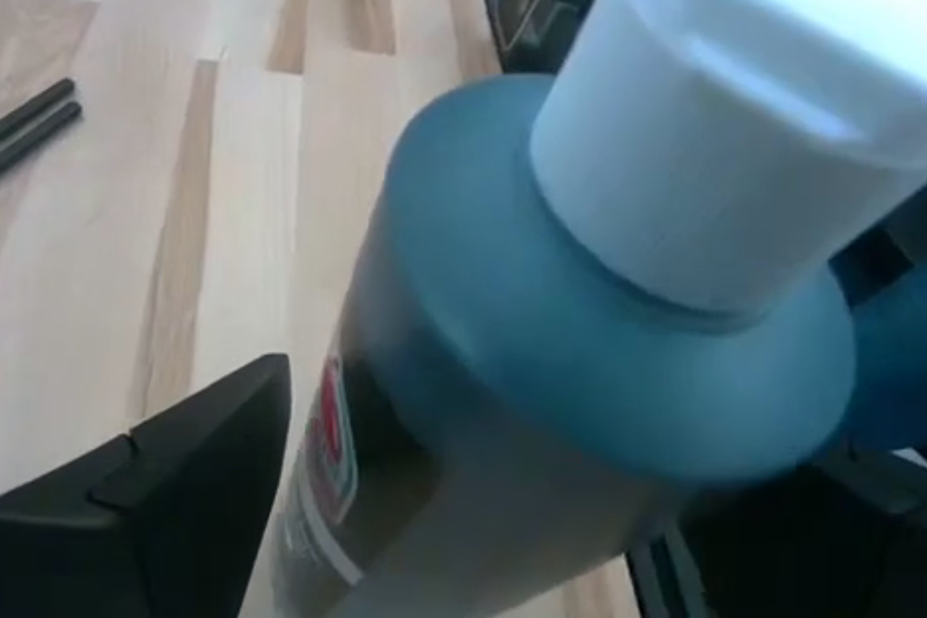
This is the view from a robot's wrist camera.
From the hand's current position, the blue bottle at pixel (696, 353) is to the right.
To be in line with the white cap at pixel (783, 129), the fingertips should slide 1.4 cm to the right.
